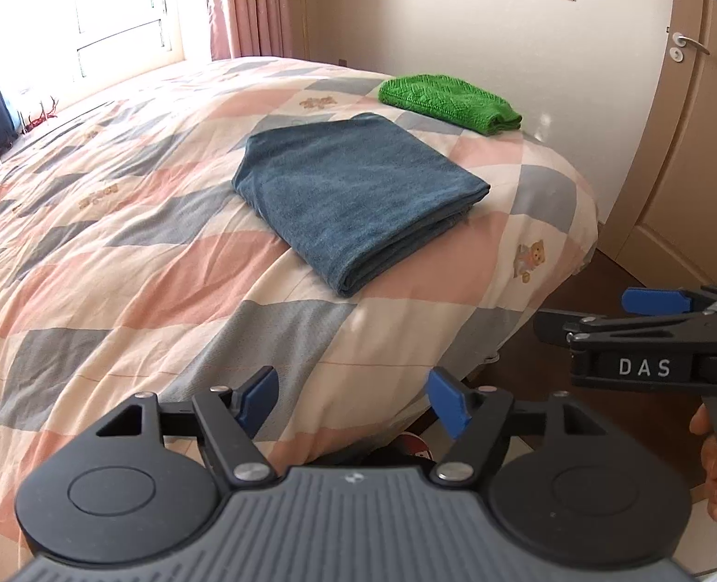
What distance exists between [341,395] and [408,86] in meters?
0.678

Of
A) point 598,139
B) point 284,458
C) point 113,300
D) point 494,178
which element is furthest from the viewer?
point 598,139

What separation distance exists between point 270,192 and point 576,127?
1.404 metres

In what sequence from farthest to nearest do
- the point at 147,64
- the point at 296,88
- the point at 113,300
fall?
the point at 147,64 > the point at 296,88 > the point at 113,300

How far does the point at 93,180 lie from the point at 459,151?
69.8cm

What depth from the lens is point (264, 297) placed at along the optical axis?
30.5cm

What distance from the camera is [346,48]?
1850mm

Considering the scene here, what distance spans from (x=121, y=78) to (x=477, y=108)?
2.686m

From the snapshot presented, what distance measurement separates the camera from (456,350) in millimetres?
354

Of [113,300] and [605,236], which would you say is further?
[605,236]

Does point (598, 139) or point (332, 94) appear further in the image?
point (598, 139)

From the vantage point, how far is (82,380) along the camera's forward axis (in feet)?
0.783

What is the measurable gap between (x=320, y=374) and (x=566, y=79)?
1519mm

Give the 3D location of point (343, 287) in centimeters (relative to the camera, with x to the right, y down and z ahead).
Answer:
(-1.3, -0.3, 31.3)

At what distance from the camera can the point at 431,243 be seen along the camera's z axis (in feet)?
1.193

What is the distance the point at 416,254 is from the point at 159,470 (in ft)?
1.055

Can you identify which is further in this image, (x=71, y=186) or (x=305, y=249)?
(x=71, y=186)

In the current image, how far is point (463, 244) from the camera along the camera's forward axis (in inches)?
14.63

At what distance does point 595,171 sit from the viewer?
1.165 m

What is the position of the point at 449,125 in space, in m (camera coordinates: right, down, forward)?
(0.179, -0.325, 0.606)

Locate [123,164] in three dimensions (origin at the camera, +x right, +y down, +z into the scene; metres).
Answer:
(-0.470, -0.254, 0.539)

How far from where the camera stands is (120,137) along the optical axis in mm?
669

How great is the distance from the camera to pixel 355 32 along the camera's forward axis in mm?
1716
